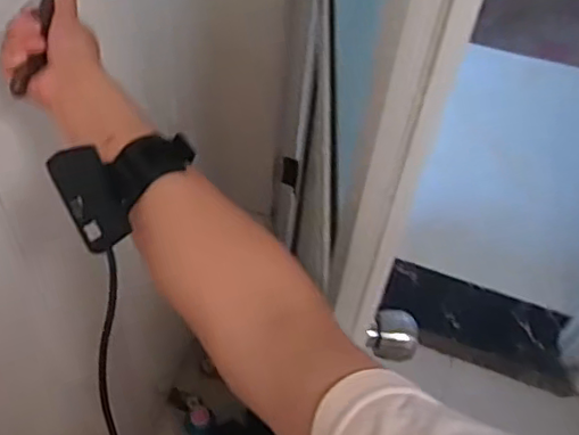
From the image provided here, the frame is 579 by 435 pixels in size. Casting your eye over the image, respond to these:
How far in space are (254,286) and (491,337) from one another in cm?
147.5

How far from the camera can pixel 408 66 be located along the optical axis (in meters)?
0.342

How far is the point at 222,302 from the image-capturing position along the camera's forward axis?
16.31 inches

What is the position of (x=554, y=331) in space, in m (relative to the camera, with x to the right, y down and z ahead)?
(0.632, 0.273, 1.753)

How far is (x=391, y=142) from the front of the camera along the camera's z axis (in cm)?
39.0

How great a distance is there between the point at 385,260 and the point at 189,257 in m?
0.144

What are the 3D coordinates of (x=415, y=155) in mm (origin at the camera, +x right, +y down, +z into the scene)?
(69, -37, 393)

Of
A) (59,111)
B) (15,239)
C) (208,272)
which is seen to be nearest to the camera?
(208,272)

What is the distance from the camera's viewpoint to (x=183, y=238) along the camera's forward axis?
425 mm

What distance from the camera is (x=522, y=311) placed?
69.46 inches

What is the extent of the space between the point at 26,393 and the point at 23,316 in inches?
5.31

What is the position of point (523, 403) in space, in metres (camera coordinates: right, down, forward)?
(0.514, 0.413, 1.616)

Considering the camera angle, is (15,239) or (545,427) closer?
(15,239)

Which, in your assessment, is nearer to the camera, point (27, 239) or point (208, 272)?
point (208, 272)

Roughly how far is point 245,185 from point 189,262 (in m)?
1.043

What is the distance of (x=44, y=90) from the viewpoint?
488 mm

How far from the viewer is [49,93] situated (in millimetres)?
486

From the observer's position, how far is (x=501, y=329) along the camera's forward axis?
177.1 centimetres

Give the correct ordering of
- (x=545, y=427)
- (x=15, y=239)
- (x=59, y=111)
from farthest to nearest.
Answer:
1. (x=545, y=427)
2. (x=15, y=239)
3. (x=59, y=111)

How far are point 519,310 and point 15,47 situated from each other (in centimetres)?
153.1

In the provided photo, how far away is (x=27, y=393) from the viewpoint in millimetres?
867

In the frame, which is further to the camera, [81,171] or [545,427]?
[545,427]

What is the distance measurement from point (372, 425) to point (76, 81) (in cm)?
32.8
